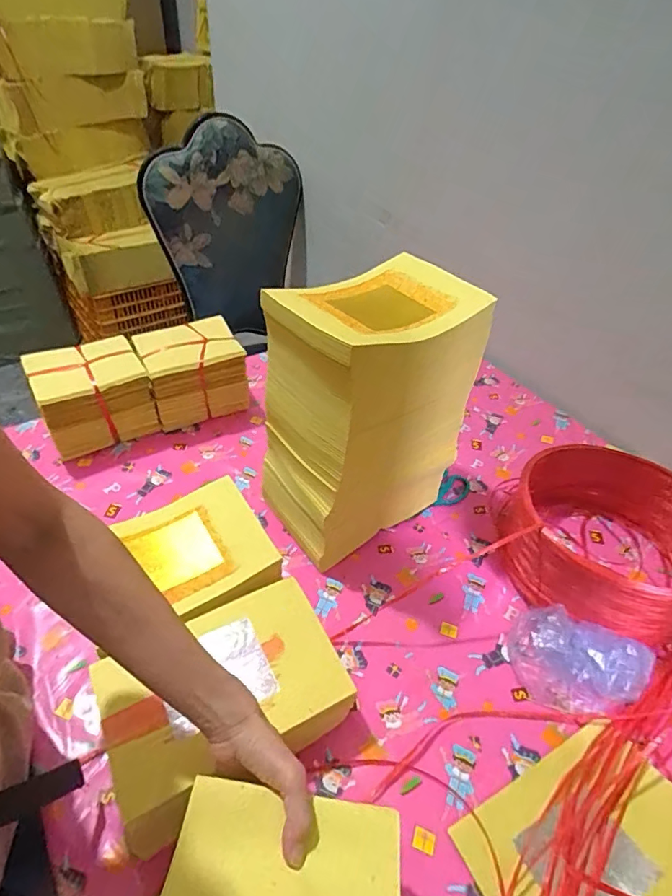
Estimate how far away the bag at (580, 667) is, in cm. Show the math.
Endpoints: (508, 637), (639, 696)
Real size ≈ 17.2 cm
Size in the image = sqrt((639 - 508)^2 + (696 - 637)^2) = 144 px
Focal length ≈ 490 px
Distance from the camera = focal length * real size / size in the image = 490 * 17.2 / 144 = 58.5 cm
